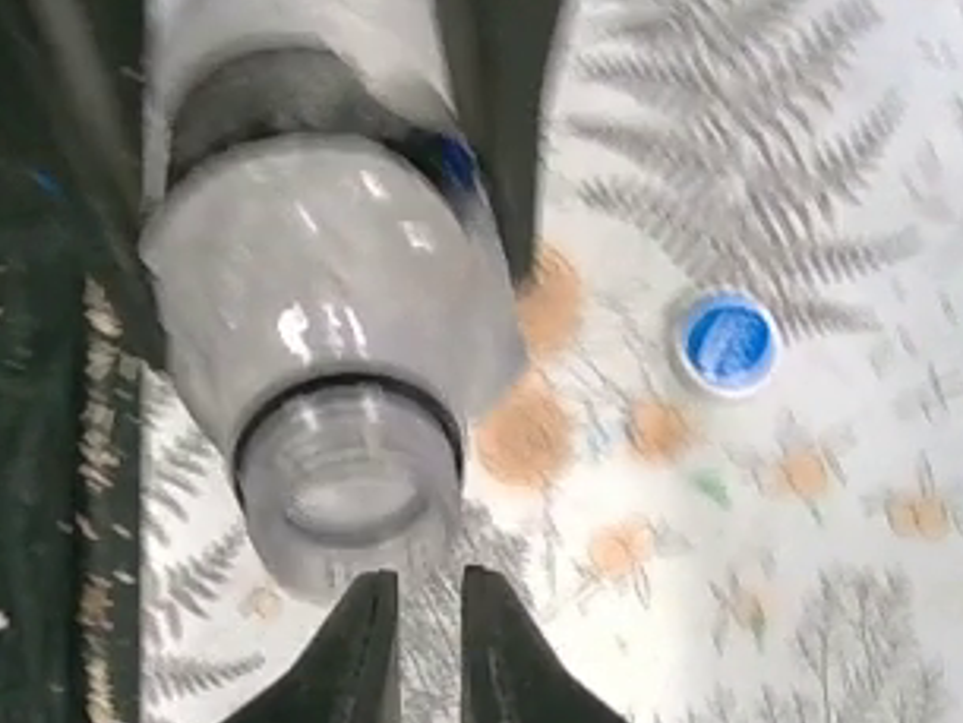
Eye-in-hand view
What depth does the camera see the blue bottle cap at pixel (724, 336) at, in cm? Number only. 34.9
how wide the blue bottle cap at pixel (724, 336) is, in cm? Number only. 2.8
